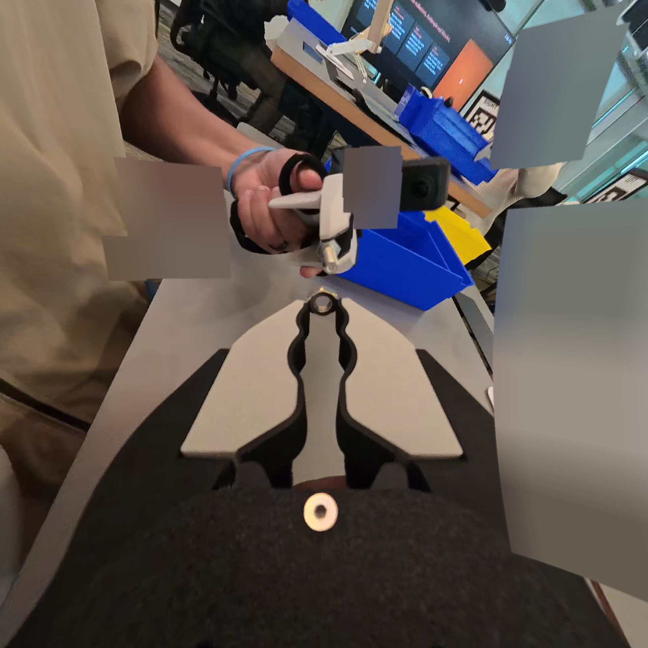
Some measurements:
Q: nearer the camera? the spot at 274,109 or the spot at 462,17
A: The spot at 274,109
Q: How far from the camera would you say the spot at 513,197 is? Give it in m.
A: 1.171 meters
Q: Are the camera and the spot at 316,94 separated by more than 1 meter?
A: No
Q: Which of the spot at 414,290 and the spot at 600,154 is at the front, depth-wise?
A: The spot at 414,290
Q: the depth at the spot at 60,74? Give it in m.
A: 0.179 meters
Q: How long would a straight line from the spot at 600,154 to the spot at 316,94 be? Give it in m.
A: 6.653 meters
